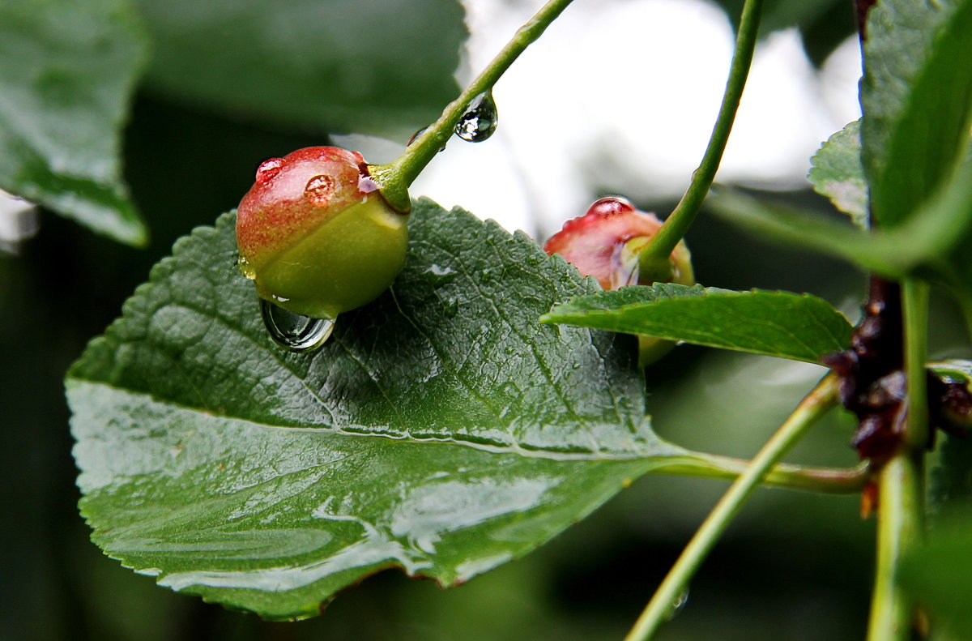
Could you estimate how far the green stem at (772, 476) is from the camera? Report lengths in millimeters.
84

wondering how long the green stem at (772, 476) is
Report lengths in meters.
0.013

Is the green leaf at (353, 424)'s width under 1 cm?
no

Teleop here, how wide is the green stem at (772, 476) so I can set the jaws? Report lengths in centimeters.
0.1

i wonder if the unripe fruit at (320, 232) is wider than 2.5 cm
no

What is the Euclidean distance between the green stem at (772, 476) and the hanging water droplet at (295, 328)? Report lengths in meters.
0.034

